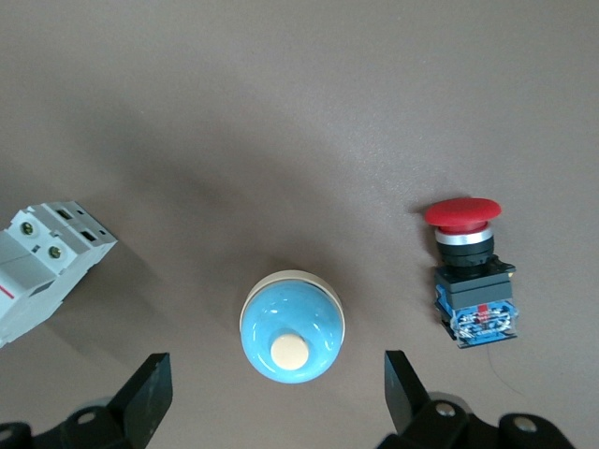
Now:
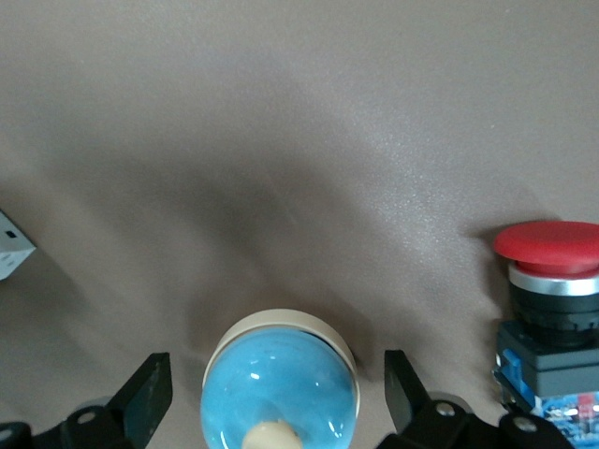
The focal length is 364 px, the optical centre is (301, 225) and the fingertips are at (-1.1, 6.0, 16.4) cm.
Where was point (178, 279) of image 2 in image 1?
[217, 254]
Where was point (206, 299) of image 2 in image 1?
[237, 267]
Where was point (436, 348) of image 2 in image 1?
[395, 289]
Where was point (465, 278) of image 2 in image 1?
[411, 240]
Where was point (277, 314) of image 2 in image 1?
[286, 273]
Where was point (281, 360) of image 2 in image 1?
[291, 300]
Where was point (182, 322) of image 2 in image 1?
[222, 285]
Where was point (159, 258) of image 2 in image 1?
[203, 242]
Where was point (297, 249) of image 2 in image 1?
[296, 229]
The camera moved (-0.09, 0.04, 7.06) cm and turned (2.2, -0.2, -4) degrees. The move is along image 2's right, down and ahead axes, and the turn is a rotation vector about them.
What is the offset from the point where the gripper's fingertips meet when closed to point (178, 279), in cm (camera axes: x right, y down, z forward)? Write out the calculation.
In image 1: (217, 254)
Lens distortion: small
Corrected for the turn = (217, 254) rotated by (-2.2, 0.2, 4) degrees = (216, 262)
Shift in x = 216 - 178 = 38 px
Pixels from centre = 216 - 301 = -85 px
Depth = (focal length * move right - pixels from centre * move ahead) / shift = (364 * (-0.09) - (-85) * 7.06) / 38 = (-32.76 - (-600.1)) / 38 = 567.34 / 38 = 14.9 cm
Right of the camera = (x - centre x) * depth / focal length = (178 - 301) * 14.9 / 364 = -5.0 cm
Down from the camera = (y - centre y) * depth / focal length = (279 - 225) * 14.9 / 364 = 2.2 cm
Offset = (right, down, depth) - fingertips = (-5.0, 2.2, 14.9) - (-1.1, 6.0, 16.4) = (-3.9, -3.8, -1.5) cm
Between the fingers? no
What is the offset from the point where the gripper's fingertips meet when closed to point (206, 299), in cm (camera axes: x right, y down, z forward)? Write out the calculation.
In image 1: (237, 267)
Lens distortion: small
Corrected for the turn = (237, 267) rotated by (-2.2, 0.2, 4) degrees = (235, 277)
Shift in x = 235 - 206 = 29 px
Pixels from centre = 235 - 301 = -66 px
Depth = (focal length * move right - pixels from centre * move ahead) / shift = (364 * (-0.09) - (-66) * 7.06) / 29 = (-32.76 - (-465.96)) / 29 = 433.2 / 29 = 14.9 cm
Right of the camera = (x - centre x) * depth / focal length = (206 - 301) * 14.9 / 364 = -3.9 cm
Down from the camera = (y - centre y) * depth / focal length = (299 - 225) * 14.9 / 364 = 3.0 cm
Offset = (right, down, depth) - fingertips = (-3.9, 3.0, 14.9) - (-1.1, 6.0, 16.4) = (-2.8, -3.0, -1.5) cm
Between the fingers? no
